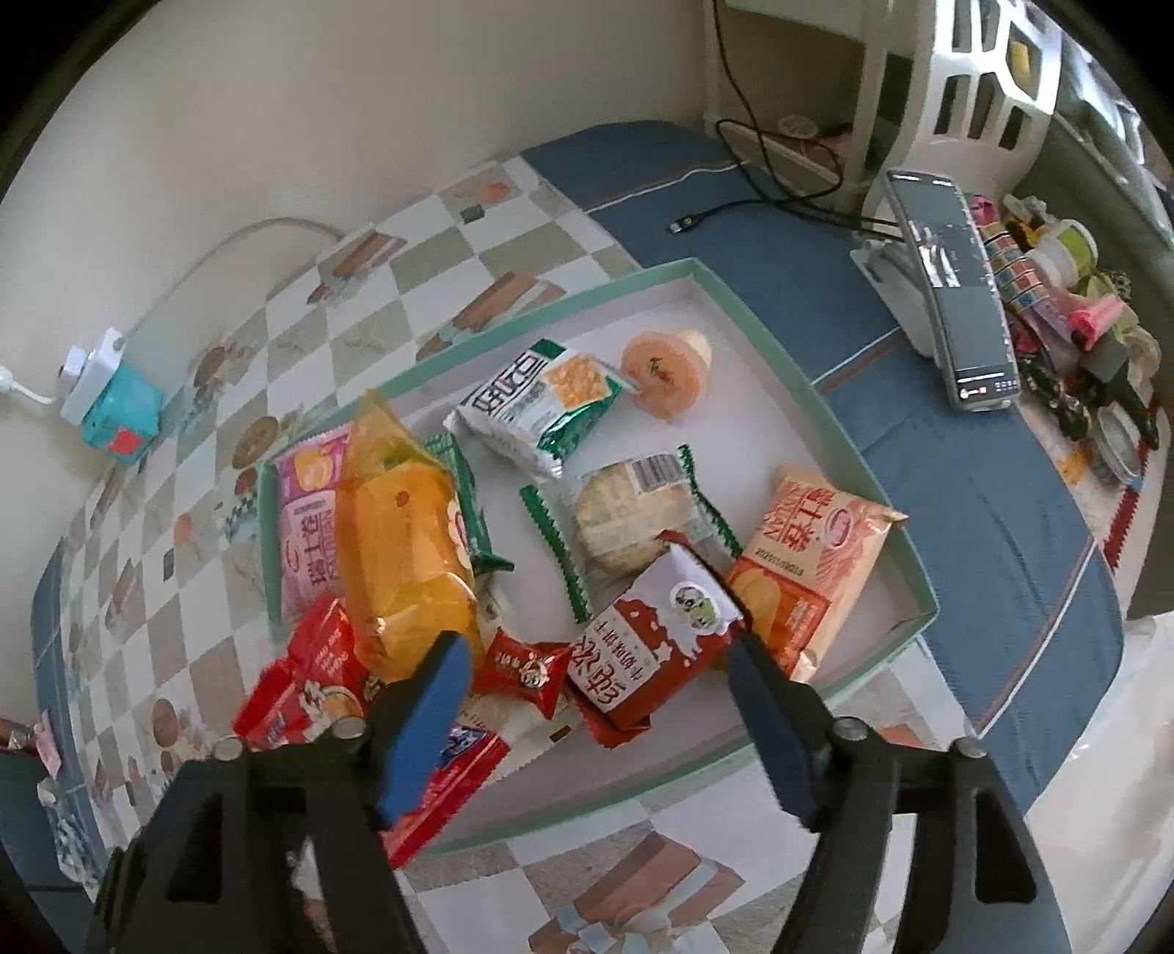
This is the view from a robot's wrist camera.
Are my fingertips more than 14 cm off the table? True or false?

false

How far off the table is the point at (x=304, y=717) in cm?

8.0 cm

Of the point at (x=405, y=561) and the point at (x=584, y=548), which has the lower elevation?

the point at (x=584, y=548)

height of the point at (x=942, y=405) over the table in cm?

0.0 cm

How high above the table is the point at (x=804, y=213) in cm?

0.0 cm

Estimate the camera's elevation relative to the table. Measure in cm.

20.2 cm

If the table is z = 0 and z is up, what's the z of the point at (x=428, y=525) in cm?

7.0 cm

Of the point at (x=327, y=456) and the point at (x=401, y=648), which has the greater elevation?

the point at (x=401, y=648)

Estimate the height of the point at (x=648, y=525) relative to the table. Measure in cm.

2.5 cm

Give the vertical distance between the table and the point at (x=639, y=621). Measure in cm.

3.9 cm

